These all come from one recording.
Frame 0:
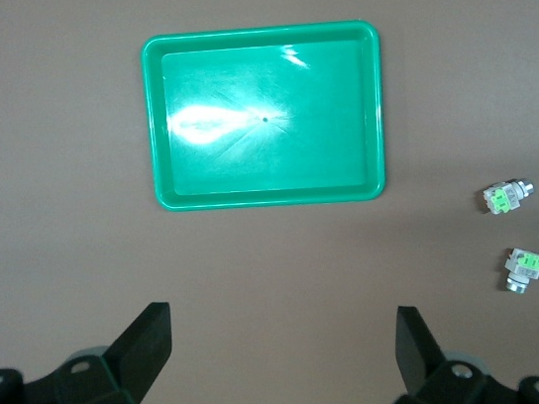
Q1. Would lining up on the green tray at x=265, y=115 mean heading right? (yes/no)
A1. no

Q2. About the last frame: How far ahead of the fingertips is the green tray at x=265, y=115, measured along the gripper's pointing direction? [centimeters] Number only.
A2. 41.9

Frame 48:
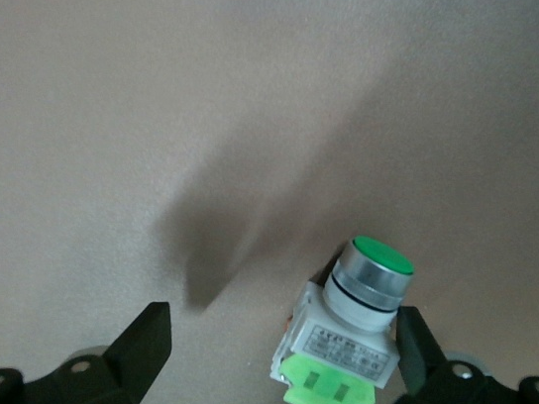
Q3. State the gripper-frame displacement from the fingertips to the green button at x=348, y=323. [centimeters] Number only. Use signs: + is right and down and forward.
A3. 2.4, -1.7, -3.1

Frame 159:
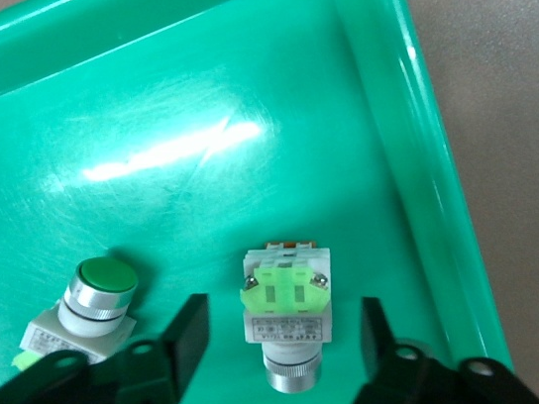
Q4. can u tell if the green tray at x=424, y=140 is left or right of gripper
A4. right

